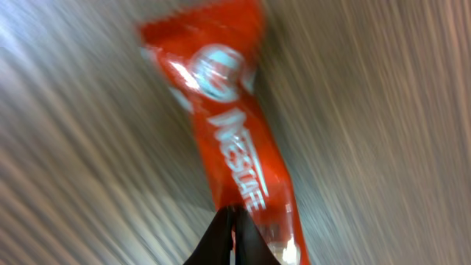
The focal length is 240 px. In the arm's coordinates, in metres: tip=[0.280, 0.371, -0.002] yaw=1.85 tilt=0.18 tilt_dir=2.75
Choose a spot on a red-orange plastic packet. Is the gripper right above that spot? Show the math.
Red-orange plastic packet: at (202, 43)
Spot straight below the gripper: (231, 211)
Error right in the image ~ -0.010 m
Error up in the image ~ 0.065 m
Image right, in the arm's axes = (cos(yaw), sin(yaw)) = (cos(1.85), sin(1.85)) = (-0.276, 0.961)
Image up, in the arm's axes = (-sin(yaw), cos(yaw)) = (-0.961, -0.276)
Move = error right * image right + error up * image up = -0.010 * (-0.276, 0.961) + 0.065 * (-0.961, -0.276) = (-0.060, -0.028) m
Goal = tip + move = (0.280, 0.371) + (-0.060, -0.028) = (0.220, 0.343) m
Distance to move = sqrt((-0.060)**2 + (-0.028)**2) = 0.066 m
Lined up (within 0.02 m)? 0.066 >= 0.02, so no
